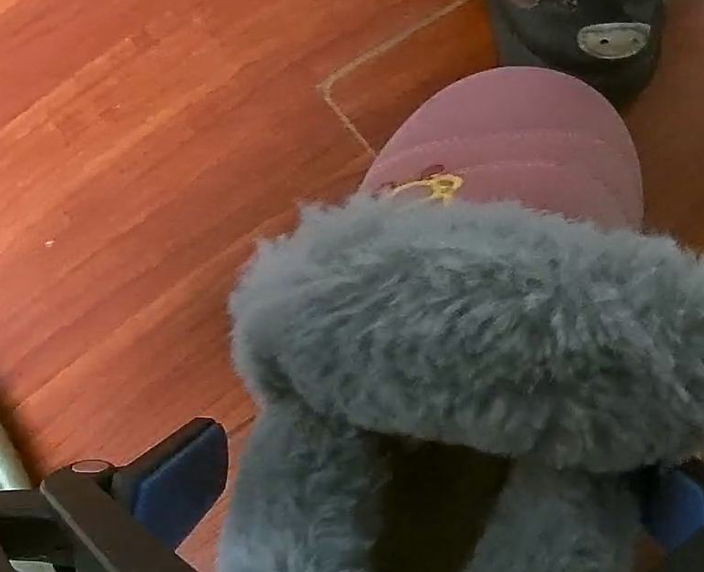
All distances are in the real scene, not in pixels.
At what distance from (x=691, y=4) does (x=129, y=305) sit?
0.244 metres

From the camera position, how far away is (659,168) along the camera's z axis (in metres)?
0.218

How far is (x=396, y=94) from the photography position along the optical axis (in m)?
0.234

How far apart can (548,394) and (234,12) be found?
212mm

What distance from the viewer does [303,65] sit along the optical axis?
0.789 ft

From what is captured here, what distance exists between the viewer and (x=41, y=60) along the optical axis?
25.3cm

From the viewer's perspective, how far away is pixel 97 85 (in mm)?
247

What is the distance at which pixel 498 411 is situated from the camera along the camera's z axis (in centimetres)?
9.6

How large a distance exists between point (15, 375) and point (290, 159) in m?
0.123

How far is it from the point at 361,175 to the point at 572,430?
0.481 ft

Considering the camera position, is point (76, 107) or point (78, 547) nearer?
point (78, 547)

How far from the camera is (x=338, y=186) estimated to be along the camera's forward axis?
22.7 cm

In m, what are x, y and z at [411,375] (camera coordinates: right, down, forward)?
(0.008, 0.013, 0.097)

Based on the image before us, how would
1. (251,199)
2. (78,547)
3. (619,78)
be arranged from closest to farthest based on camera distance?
1. (78,547)
2. (619,78)
3. (251,199)

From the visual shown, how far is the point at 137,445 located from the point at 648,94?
21.6 cm

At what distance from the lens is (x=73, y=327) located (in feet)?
0.727

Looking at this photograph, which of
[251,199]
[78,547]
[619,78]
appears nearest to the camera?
[78,547]

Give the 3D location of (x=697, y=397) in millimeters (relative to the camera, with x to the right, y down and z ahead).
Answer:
(50, 17, 90)

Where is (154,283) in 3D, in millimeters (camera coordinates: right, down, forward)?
(-66, 0, 223)

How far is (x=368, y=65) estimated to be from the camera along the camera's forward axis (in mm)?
238

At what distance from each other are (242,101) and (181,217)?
48 millimetres

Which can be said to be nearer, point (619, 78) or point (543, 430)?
point (543, 430)

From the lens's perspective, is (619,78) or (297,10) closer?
(619,78)
